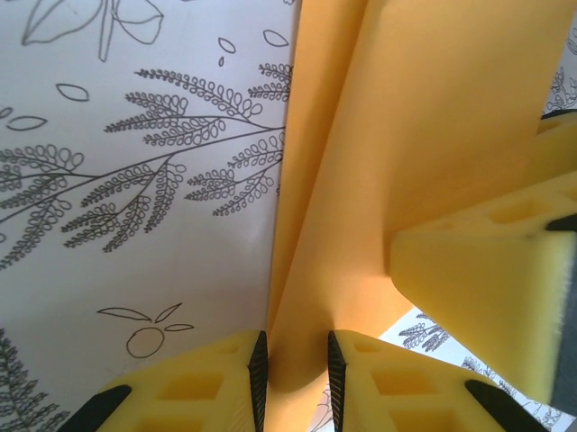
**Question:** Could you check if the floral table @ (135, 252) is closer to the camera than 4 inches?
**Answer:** yes

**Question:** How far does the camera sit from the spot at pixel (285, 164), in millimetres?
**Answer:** Around 95 millimetres.

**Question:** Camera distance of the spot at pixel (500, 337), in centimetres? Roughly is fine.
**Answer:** It's about 7 centimetres away.

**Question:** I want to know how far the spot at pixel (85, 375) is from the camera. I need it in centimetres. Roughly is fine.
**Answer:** It's roughly 8 centimetres from the lens.

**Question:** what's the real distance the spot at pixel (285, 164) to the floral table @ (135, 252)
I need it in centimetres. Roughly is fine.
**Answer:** Around 4 centimetres, point to point.

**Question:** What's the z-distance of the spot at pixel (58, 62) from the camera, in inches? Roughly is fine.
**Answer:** I'd estimate 3 inches.

